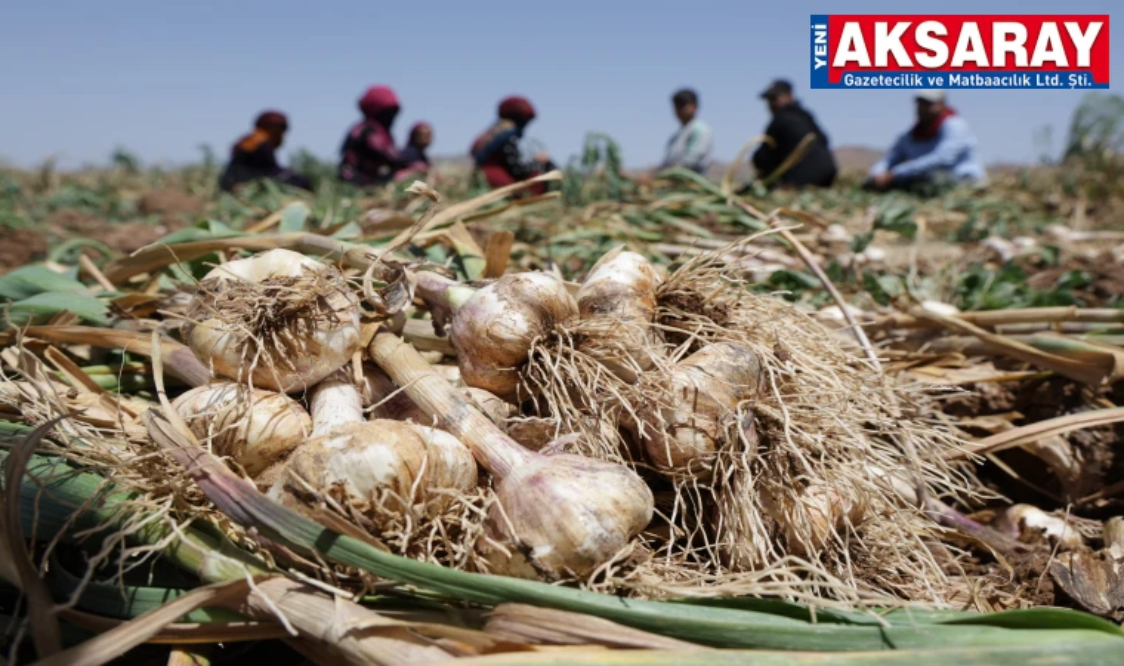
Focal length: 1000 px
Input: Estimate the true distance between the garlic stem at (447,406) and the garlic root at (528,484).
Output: 5.5 cm
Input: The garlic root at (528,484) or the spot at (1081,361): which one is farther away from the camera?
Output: the spot at (1081,361)
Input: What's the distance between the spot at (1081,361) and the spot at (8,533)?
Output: 52.1 cm
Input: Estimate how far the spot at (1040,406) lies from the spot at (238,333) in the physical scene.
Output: 44.9 cm
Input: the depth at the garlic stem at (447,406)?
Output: 40.6 cm
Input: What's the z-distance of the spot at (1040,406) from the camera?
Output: 58.6 cm
